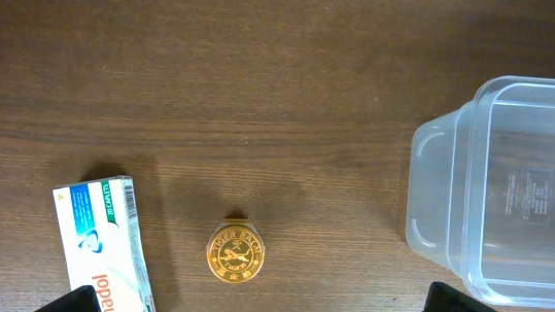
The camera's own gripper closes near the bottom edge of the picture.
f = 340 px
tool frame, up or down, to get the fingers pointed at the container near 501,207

Down.

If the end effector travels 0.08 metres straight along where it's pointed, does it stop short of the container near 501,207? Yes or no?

Yes.

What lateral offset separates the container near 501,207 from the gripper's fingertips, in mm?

Right 211 millimetres.

